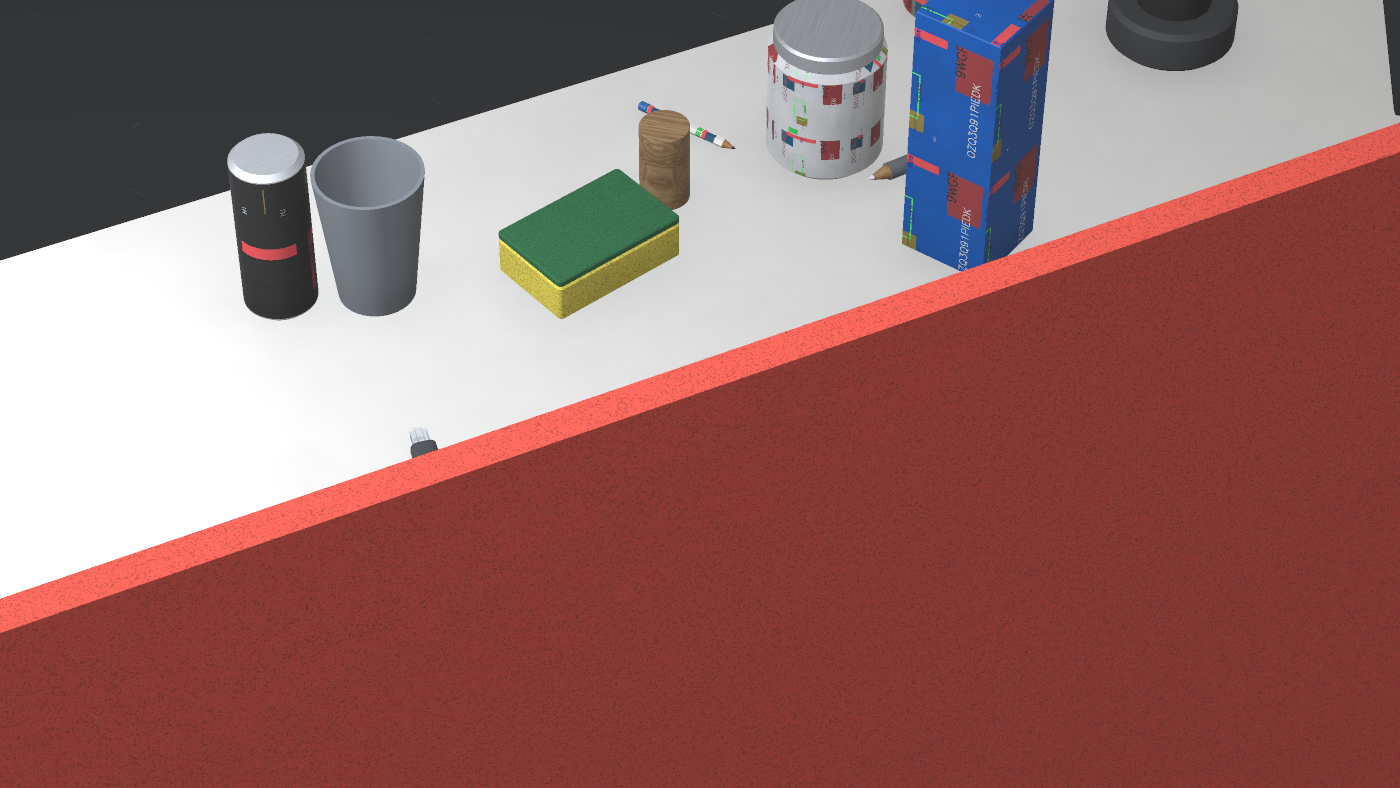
Which is further off, the spot at (419, 74) or the cup located at (371, 220)?

The spot at (419, 74).

How far does the camera sit from the cylinder located at (665, 157) (meters)? Round it.

2.4 meters.

Has the box located at (975, 127) got more than 1 meter of space between it and the camera? Answer yes or no.

Yes.

Order the spot at (545, 781) and the spot at (1030, 219) by distance to the camera: which is closest?

The spot at (545, 781).

Estimate how far from the lens the spot at (796, 103) is. (Unit: meters) Round it.

2.5 meters.

